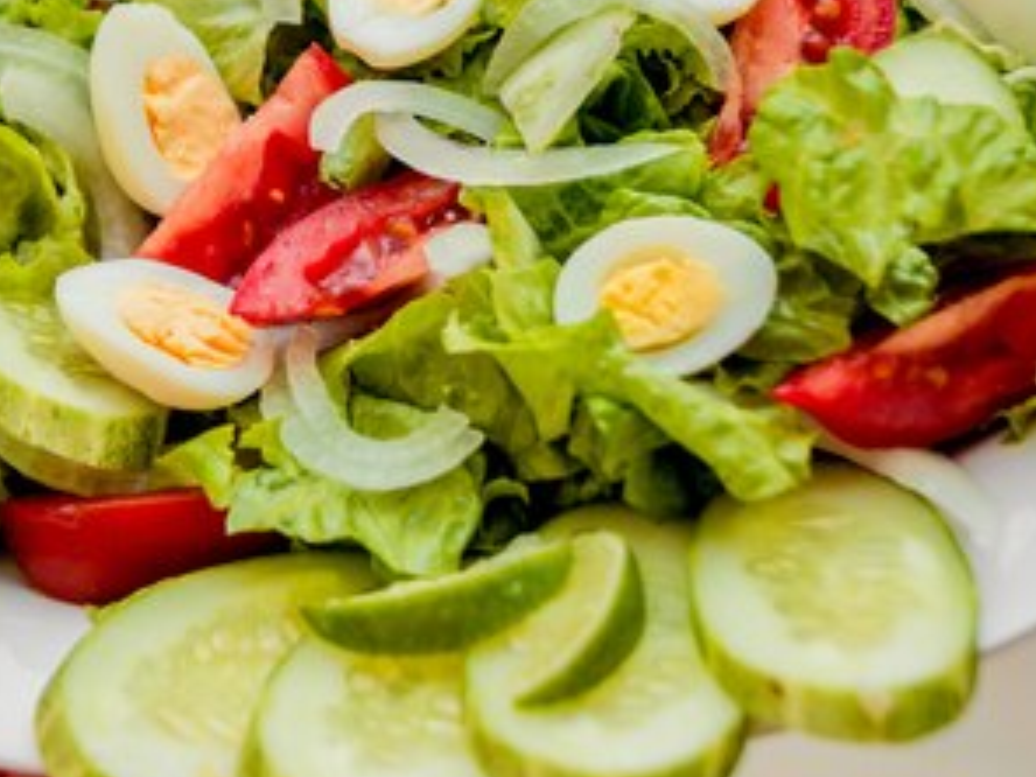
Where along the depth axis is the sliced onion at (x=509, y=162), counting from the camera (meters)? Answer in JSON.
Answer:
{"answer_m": 0.550}
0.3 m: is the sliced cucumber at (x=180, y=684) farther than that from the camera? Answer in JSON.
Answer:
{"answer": true}
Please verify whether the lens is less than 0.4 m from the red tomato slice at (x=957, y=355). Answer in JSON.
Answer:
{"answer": false}
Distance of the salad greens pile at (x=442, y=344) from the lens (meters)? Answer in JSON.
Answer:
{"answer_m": 0.528}
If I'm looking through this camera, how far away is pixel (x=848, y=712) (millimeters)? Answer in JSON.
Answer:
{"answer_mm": 465}
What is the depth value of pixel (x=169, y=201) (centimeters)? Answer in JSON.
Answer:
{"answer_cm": 56.6}
